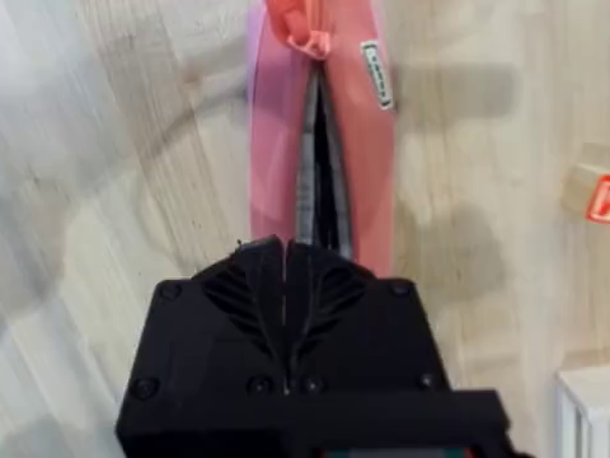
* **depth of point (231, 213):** 32.0 cm
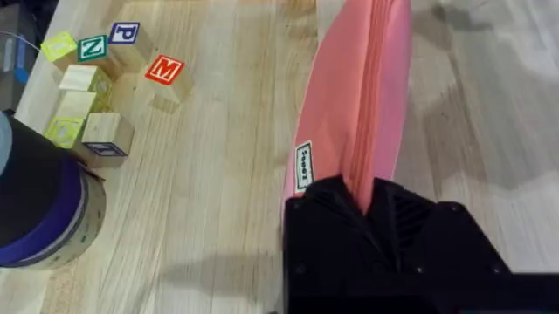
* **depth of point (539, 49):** 31.9 cm
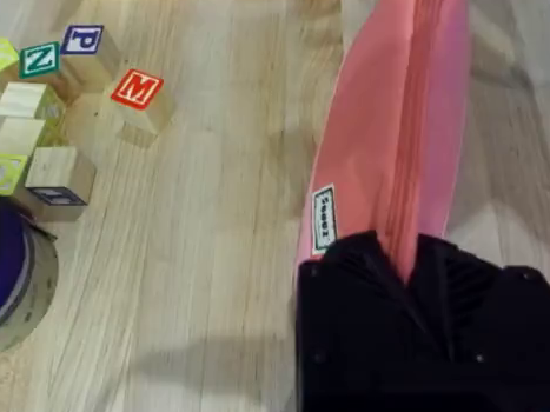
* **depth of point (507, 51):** 32.7 cm
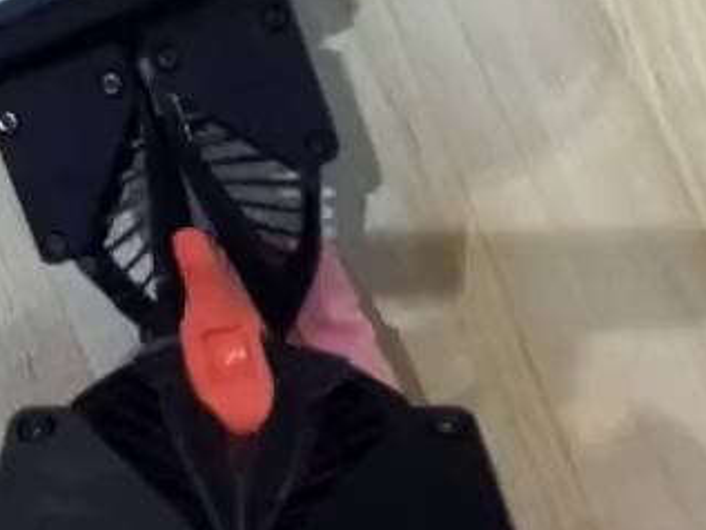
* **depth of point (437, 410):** 17.1 cm
